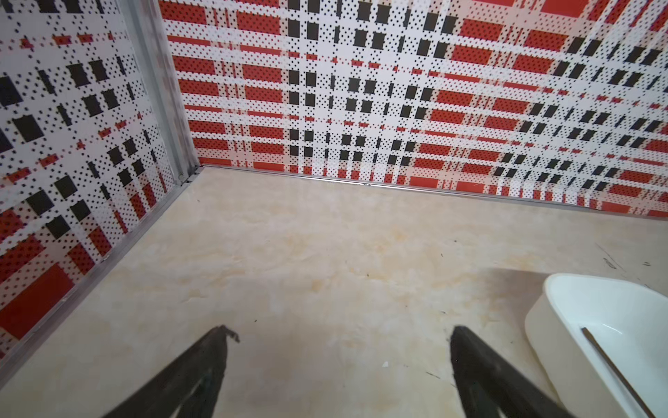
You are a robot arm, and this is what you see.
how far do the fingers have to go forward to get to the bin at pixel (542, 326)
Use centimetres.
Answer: Something like 12 centimetres.
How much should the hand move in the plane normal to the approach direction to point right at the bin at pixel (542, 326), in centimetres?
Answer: Shift 24 centimetres to the right and 14 centimetres down.
